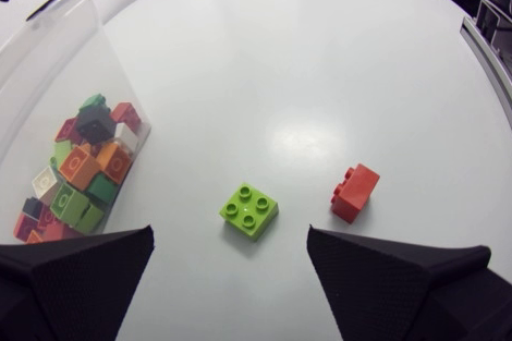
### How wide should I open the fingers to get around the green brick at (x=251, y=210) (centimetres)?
About 3.4 centimetres

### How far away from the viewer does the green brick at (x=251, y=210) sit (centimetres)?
About 17.6 centimetres

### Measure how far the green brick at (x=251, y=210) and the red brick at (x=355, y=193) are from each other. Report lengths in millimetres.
About 75 millimetres

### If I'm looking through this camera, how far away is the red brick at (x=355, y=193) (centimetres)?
About 15.0 centimetres

